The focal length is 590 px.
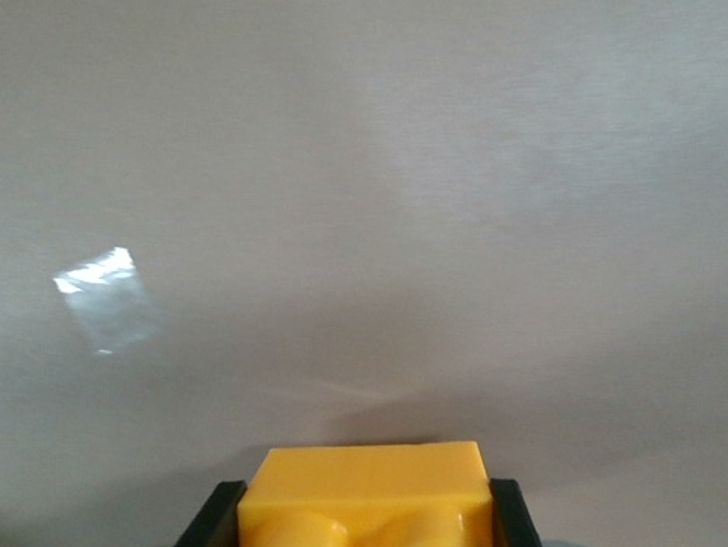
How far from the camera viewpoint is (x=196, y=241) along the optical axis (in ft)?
0.65

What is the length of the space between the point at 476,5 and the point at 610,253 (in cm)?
9.3

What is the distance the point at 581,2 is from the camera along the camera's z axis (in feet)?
0.61

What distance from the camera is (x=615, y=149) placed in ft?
0.62

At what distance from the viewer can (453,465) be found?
0.16 m

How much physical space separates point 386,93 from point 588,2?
2.85 inches

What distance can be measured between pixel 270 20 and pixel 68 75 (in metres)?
0.07

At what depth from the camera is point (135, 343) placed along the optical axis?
0.20 m

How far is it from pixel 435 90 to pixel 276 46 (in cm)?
5.3

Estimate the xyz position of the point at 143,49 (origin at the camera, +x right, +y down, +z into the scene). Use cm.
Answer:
(-7.0, -7.2, 19.3)

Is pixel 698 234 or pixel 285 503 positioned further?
pixel 698 234

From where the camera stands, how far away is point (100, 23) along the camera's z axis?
0.633ft

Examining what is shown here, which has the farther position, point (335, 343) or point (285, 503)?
point (335, 343)

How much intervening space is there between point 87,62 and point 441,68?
0.372 feet

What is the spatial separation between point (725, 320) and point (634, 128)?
0.07 m

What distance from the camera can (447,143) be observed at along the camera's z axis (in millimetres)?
192

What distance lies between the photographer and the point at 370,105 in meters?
0.19

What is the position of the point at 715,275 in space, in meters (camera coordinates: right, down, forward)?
(0.120, 0.000, 0.192)

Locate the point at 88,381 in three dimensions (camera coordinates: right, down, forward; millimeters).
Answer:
(-92, 36, 201)

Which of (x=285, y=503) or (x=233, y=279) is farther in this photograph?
(x=233, y=279)

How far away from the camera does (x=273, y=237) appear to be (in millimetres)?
196
